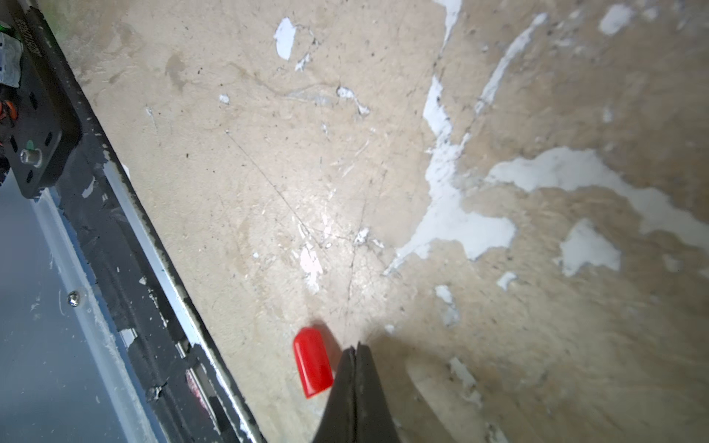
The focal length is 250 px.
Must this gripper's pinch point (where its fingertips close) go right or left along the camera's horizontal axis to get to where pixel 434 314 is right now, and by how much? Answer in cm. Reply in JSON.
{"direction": "right", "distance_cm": 3.0}

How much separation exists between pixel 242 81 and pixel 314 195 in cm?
6.9

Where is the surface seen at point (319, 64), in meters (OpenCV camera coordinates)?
(-0.015, -0.064, 0.109)

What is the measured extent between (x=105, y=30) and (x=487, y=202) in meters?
0.255

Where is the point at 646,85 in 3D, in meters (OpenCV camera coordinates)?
(0.085, -0.037, 0.072)

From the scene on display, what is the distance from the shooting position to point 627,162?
0.073 meters

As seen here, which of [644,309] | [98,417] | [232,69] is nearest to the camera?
[644,309]

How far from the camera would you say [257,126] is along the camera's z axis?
12.2 cm

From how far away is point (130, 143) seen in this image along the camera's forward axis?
0.519 ft

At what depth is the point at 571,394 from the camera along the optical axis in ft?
0.257

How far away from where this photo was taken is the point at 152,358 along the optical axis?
0.149m

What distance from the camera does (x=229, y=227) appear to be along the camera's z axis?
0.422 feet

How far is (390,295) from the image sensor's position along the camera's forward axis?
3.88 inches

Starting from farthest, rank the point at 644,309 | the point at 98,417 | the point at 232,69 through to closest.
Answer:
the point at 98,417 → the point at 232,69 → the point at 644,309

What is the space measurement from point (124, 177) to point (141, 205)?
2.3 centimetres

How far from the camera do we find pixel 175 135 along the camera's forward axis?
0.468 feet

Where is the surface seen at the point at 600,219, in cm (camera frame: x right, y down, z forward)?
(7.5, 0.0, 7.6)

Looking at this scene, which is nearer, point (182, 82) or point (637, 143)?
point (637, 143)

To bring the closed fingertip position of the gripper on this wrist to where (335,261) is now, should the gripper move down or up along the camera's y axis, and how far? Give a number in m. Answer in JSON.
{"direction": "up", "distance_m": 0.034}

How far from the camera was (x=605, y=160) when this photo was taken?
0.246 feet

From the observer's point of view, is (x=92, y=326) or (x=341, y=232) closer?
(x=341, y=232)

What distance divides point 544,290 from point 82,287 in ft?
0.860

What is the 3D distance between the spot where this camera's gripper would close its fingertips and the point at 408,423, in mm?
31

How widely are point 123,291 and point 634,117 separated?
0.835ft

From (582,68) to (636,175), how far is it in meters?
0.034

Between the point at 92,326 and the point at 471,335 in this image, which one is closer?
the point at 471,335

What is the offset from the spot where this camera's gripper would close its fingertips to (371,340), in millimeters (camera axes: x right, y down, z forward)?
(7, -5, 6)
